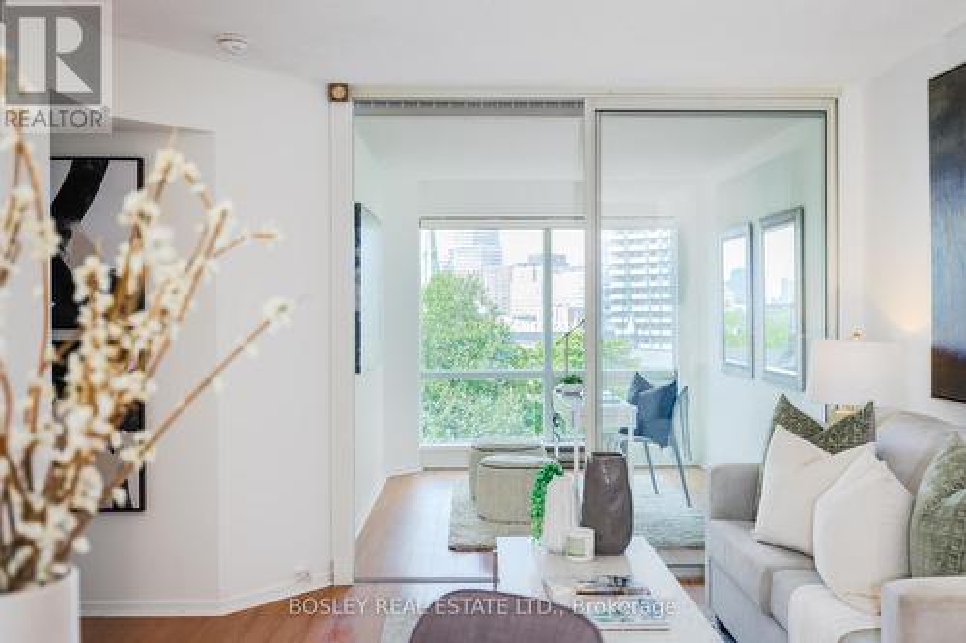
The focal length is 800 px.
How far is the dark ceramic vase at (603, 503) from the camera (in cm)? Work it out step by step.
Edges: (607, 451), (606, 555)
True span: about 36.1 cm
Apparent span = sqrt((607 - 606)^2 + (555 - 451)^2) = 104 px
Depth = focal length * true span / apparent span = 800 * 36.1 / 104 = 277.7 cm
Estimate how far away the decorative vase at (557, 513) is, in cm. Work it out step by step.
Edges: (566, 472), (557, 553)
True span: about 28.2 cm
Apparent span = sqrt((566 - 557)^2 + (553 - 472)^2) = 81 px
Depth = focal length * true span / apparent span = 800 * 28.2 / 81 = 278.5 cm
